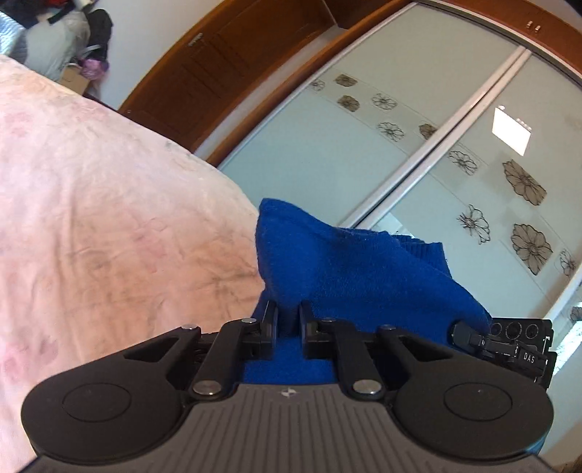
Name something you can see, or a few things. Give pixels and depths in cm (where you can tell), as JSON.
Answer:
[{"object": "small blue knitted garment", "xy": [349, 269]}, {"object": "pink flowered bedspread", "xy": [109, 218], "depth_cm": 25.7}, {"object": "brown door", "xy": [218, 73], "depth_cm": 195.2}]

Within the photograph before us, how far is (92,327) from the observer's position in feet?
0.516

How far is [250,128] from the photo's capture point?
1.333 m

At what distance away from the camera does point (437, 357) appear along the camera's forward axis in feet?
0.232

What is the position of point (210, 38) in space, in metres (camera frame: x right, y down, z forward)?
(-0.617, -1.603, 1.653)

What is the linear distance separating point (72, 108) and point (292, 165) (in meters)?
0.943

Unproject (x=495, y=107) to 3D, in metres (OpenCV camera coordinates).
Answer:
(0.841, -0.540, 0.765)

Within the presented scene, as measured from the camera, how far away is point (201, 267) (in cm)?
35.0

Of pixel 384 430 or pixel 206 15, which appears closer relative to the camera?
pixel 384 430

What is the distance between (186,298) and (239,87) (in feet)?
7.909

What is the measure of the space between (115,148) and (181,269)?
9.70 inches

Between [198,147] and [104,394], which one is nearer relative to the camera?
[104,394]

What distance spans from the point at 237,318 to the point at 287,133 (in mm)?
1092

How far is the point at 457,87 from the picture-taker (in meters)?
0.868

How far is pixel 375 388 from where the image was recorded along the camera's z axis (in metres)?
0.058

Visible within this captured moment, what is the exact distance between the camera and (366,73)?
3.646 feet

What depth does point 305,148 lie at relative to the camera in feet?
3.802

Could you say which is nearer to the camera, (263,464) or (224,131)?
(263,464)
